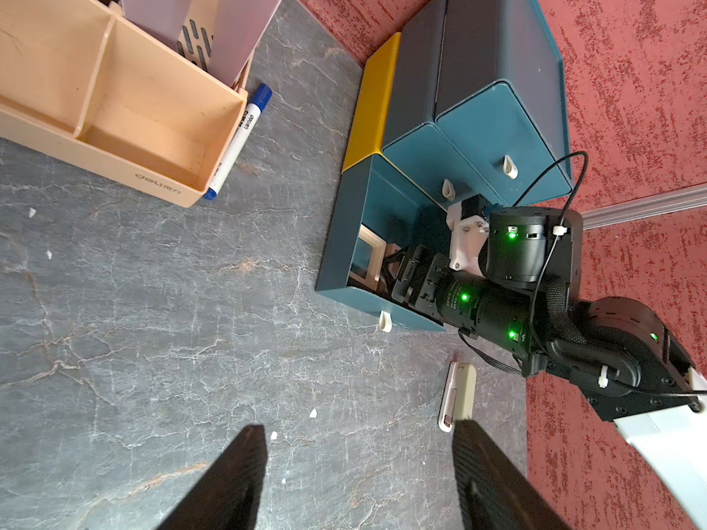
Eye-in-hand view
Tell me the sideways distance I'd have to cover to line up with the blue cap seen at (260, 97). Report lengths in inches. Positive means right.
-4.3
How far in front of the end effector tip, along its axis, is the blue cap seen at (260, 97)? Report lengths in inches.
12.6
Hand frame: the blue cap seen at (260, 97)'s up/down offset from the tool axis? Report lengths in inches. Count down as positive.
-3.3
